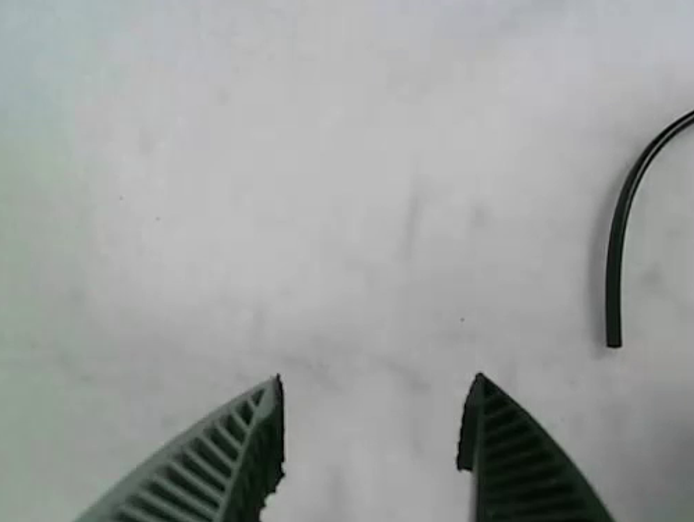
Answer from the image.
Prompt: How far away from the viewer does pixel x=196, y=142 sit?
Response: 17.3 cm

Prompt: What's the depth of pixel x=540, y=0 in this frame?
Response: 17.6 cm

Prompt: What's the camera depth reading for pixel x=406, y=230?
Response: 16.5 cm

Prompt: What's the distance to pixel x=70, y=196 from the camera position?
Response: 17.2 cm

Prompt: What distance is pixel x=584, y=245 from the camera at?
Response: 16.3 cm

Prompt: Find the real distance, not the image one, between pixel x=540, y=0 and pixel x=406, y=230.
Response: 7.2 cm

